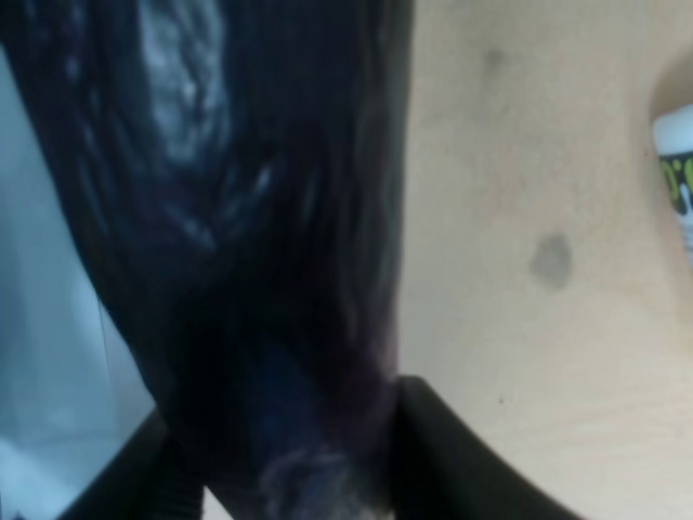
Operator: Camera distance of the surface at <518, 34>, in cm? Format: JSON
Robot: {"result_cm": 28.4}
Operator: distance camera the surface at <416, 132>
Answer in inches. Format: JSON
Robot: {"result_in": 11.6}
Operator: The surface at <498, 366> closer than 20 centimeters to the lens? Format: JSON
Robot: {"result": false}
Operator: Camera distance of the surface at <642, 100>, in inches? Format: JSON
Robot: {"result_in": 11.2}
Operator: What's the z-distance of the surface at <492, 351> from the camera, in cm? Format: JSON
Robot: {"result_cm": 30.7}
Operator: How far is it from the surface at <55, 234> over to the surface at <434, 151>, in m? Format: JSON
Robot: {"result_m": 0.296}
